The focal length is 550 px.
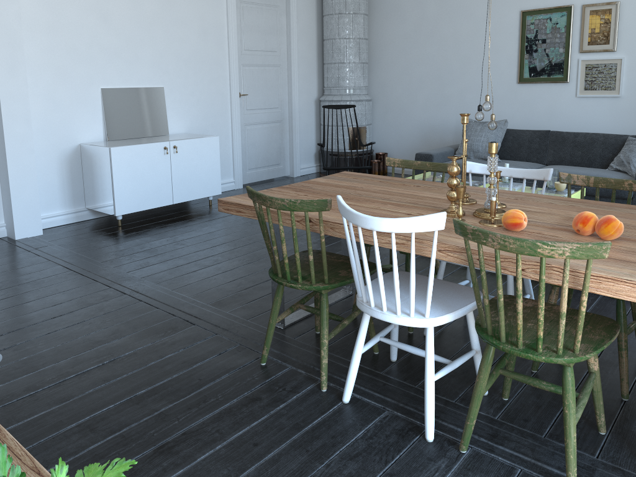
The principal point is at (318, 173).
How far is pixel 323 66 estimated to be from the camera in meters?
7.68

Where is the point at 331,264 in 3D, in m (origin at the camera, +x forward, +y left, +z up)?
(2.51, -0.06, -0.42)

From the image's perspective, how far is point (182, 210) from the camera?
5566mm

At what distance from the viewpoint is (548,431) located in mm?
2010

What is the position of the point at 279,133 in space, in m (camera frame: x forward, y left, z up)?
(7.19, 0.51, 0.52)

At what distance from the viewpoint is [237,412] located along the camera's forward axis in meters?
2.14

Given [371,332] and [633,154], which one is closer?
[371,332]

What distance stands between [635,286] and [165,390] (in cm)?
181

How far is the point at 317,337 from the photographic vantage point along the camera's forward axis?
9.03ft

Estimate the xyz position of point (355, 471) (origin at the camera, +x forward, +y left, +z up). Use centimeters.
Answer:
(181, -12, -98)

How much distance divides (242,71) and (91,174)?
91.5 inches

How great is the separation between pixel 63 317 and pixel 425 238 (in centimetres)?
218

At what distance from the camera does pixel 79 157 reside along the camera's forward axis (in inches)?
202

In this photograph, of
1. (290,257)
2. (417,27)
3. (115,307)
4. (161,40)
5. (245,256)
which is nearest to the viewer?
(290,257)

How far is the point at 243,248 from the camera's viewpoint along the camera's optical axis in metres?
4.25

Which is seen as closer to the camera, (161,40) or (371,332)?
(371,332)

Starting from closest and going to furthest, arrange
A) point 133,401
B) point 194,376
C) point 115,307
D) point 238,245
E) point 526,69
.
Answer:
point 133,401 < point 194,376 < point 115,307 < point 238,245 < point 526,69

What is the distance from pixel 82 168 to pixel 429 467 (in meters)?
4.32

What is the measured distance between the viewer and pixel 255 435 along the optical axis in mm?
2000

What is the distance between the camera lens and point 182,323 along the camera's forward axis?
9.63 ft

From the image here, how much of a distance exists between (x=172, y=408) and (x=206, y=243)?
229 cm

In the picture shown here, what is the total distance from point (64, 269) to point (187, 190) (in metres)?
1.73

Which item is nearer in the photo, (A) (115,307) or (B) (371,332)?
(B) (371,332)
